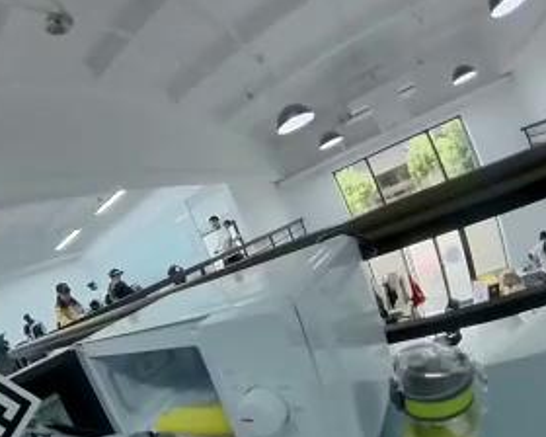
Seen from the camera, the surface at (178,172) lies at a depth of 3851 mm.
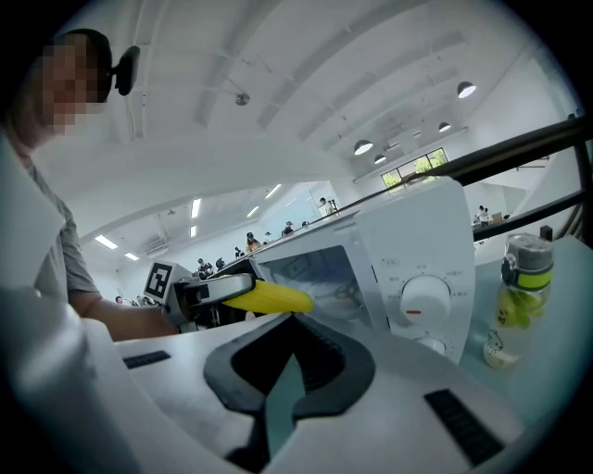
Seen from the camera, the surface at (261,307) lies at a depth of 186 mm.
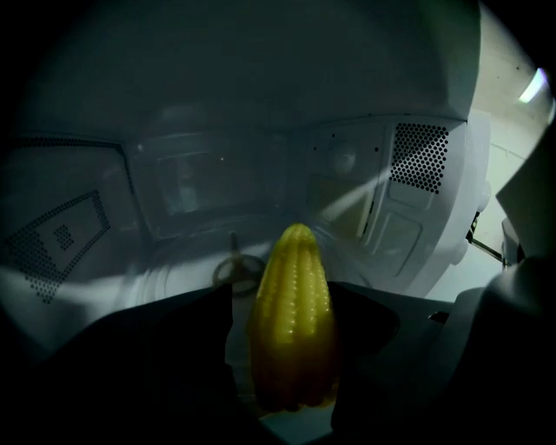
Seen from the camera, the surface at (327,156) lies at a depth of 167 mm.
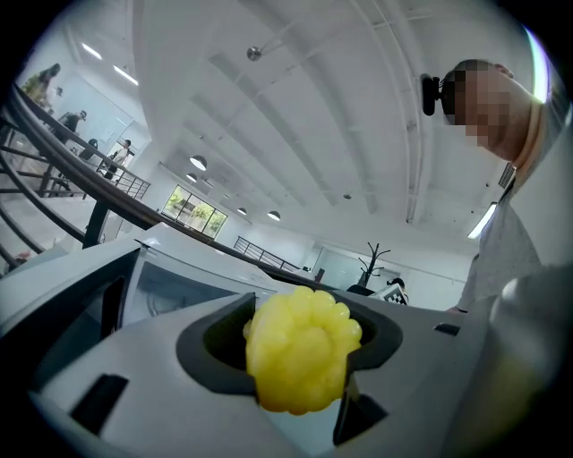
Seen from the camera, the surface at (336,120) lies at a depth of 1897 mm.
